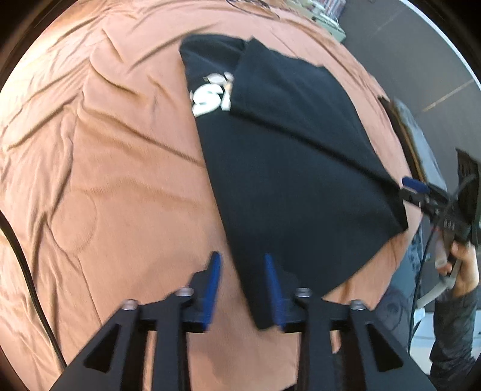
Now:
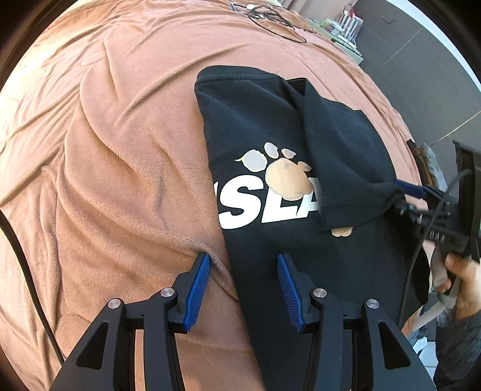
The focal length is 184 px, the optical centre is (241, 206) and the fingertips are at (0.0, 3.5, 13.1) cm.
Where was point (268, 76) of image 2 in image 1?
[232, 38]
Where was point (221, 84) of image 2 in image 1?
[197, 44]
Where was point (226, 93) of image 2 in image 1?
[201, 49]
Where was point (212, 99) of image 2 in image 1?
[191, 53]
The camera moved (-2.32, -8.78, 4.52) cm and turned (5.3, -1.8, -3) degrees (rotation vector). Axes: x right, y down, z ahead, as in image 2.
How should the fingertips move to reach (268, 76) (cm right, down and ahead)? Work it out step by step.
In image 1: (232, 38)
Lens distortion: too large to triangulate
Depth by eye ≈ 16.2 cm
Right of the camera ≈ 3.0 cm
Down from the camera ≈ -14.1 cm
Offset = (right, down, depth) − fingertips = (3.0, -14.1, 16.2) − (0.0, 3.5, 13.1) = (3.0, -17.6, 3.1) cm
Would the fingertips close on that exact spot? no
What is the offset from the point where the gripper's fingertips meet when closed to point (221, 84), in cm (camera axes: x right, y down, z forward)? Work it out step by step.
In image 1: (197, 44)
Lens distortion: too large to triangulate
Depth by eye ≈ 14.3 cm
Right of the camera ≈ -1.8 cm
Down from the camera ≈ -11.3 cm
Offset = (right, down, depth) − fingertips = (-1.8, -11.3, 14.3) − (0.0, 3.5, 13.1) = (-1.8, -14.8, 1.2) cm
Would the fingertips close on that exact spot? no
